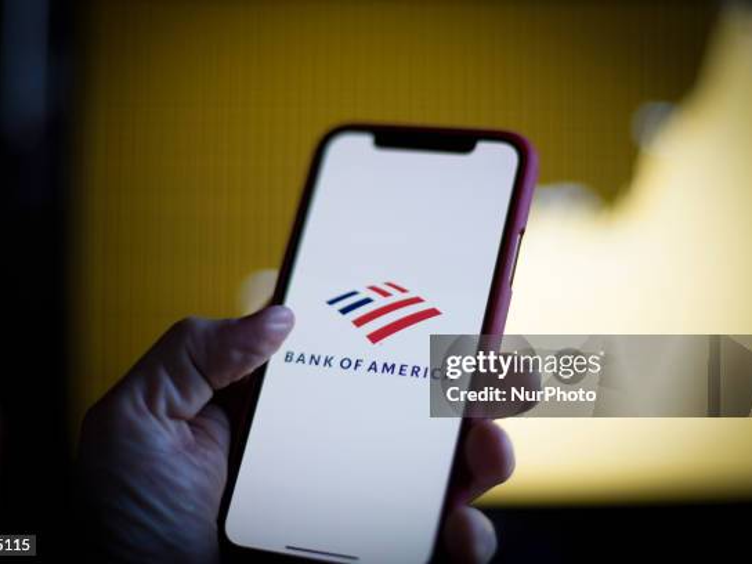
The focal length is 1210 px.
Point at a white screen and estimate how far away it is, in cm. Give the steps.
Position in the image: (362, 414)
Opposite edges: (313, 555), (429, 152)
Size in pixels = √((429 - 313)² + (555 - 152)²) = 419 px
Real size ≈ 12.8 cm
Depth = focal length × real size / size in pixels = 1210 × 12.8 / 419 = 37.0 cm
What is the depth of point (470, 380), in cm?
36.2
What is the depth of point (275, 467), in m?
0.37
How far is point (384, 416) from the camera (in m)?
0.36
